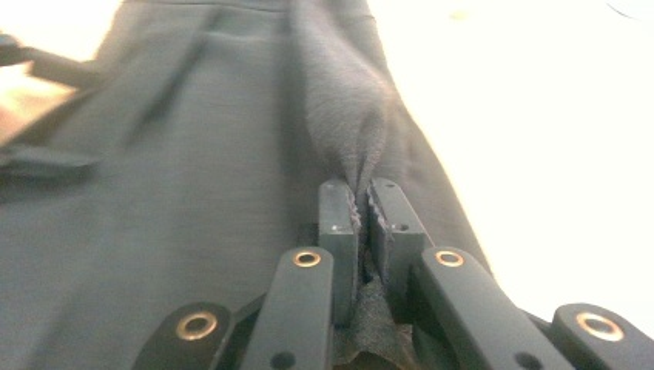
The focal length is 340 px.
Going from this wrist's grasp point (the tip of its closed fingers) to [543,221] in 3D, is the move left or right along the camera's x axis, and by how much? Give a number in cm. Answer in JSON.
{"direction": "right", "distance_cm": 13.5}

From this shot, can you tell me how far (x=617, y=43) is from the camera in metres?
0.31

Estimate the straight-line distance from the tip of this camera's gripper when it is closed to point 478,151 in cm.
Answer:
17.2

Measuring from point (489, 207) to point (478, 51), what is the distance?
0.16 meters

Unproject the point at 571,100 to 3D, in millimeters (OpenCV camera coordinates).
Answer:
(201, -70, 272)

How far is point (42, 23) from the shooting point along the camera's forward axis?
29.9cm

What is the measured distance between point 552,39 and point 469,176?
18.5cm

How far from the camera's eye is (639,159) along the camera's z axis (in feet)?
0.81

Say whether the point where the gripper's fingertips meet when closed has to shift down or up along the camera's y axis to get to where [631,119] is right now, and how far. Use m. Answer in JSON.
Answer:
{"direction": "up", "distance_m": 0.061}

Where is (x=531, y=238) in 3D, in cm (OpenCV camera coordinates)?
(13.2, 3.4, 21.4)

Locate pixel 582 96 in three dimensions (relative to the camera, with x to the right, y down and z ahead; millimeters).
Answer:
(212, -74, 275)

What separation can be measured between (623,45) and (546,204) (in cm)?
20.6

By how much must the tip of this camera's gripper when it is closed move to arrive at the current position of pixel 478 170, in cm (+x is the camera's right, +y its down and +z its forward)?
(10.0, -1.9, 12.5)

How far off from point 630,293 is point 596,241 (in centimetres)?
3.3

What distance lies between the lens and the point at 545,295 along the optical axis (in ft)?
0.65

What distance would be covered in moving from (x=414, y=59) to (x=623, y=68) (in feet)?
0.61

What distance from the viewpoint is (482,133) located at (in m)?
0.25

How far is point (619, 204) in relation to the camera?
228 millimetres

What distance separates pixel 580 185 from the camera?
234 mm

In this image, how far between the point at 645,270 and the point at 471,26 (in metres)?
0.24

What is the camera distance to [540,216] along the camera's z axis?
0.22 meters

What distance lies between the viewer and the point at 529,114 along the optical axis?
26.3cm
